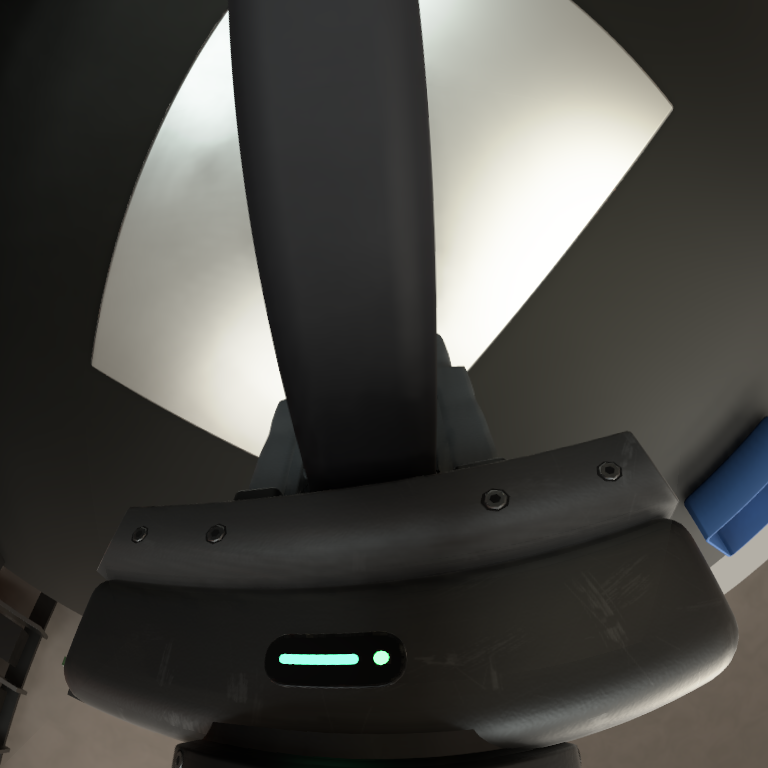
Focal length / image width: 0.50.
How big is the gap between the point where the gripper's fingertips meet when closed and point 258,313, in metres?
0.058

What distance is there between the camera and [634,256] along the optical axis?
15.9 cm

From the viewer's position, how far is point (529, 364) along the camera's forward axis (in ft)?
0.632

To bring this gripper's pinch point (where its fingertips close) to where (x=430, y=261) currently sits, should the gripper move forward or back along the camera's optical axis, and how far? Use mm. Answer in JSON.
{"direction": "back", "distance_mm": 95}

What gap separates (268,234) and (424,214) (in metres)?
0.023

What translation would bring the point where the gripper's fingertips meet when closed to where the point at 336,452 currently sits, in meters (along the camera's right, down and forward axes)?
(-0.006, 0.021, -0.080)

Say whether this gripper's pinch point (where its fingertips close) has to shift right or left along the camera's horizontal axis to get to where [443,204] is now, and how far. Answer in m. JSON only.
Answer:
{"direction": "right", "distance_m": 0.027}

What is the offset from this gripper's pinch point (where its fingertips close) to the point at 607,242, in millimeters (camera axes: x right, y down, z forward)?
(113, -62, 4)

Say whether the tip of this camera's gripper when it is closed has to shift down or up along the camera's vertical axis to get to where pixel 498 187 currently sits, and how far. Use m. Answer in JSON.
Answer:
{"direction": "up", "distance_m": 0.071}

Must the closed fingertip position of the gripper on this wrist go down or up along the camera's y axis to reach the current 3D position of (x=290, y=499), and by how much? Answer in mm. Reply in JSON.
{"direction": "down", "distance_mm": 29}

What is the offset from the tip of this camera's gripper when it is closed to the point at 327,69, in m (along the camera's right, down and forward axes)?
(-0.004, -0.035, -0.114)

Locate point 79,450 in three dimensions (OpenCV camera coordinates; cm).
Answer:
(-23.6, 5.2, 22.7)

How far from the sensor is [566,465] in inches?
2.35

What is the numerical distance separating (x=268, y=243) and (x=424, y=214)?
24 millimetres

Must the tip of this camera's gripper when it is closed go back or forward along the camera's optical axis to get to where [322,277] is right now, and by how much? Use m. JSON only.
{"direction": "back", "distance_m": 0.098}

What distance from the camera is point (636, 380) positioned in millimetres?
199

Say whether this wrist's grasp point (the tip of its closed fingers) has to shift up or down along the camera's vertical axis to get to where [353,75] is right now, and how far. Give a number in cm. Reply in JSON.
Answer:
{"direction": "up", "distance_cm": 3.4}

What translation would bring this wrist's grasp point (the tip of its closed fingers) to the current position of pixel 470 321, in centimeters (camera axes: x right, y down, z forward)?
(4.2, -2.0, 1.2)

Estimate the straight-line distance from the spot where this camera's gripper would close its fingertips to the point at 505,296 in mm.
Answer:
64

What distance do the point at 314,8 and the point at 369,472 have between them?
81 mm
